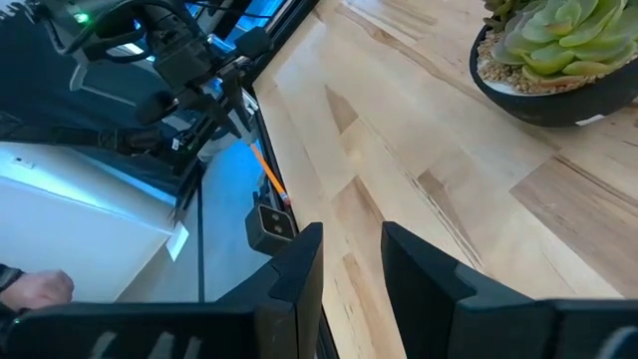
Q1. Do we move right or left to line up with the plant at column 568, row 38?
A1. Right.

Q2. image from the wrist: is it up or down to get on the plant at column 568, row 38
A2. Up.

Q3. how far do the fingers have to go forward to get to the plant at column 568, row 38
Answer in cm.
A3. 7.7 cm.

